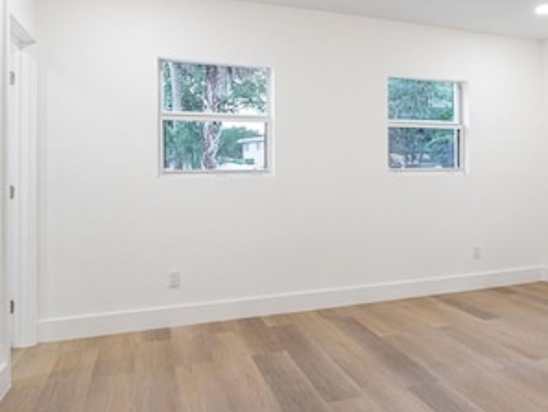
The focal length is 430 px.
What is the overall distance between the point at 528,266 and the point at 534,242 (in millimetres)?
269

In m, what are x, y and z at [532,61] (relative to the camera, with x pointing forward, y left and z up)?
(4.30, -2.85, 1.59)

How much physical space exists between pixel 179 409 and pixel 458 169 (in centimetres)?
335

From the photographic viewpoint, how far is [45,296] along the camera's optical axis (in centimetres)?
331

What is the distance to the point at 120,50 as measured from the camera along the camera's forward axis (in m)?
3.31

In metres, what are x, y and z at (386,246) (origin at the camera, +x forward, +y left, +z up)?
(3.99, -1.09, -0.37)

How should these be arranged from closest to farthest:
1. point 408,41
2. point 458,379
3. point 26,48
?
point 458,379, point 26,48, point 408,41

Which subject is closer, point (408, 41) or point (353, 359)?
point (353, 359)

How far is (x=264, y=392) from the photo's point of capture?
245 cm

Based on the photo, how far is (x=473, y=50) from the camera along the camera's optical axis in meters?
4.10

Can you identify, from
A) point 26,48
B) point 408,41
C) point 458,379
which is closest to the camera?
point 458,379

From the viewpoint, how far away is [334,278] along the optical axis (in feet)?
12.7

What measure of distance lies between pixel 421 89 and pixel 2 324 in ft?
12.3

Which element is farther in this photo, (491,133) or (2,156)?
(491,133)

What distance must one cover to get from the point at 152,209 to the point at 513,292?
346 cm

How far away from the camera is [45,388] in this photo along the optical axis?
263cm

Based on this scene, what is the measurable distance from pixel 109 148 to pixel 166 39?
0.94m

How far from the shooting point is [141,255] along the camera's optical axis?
136 inches

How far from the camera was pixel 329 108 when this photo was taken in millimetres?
3752

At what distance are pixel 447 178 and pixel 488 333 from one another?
161cm

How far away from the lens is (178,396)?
2473 mm

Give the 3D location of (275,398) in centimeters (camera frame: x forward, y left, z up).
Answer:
(238, -4, -101)

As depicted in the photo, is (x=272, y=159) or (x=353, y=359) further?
(x=272, y=159)
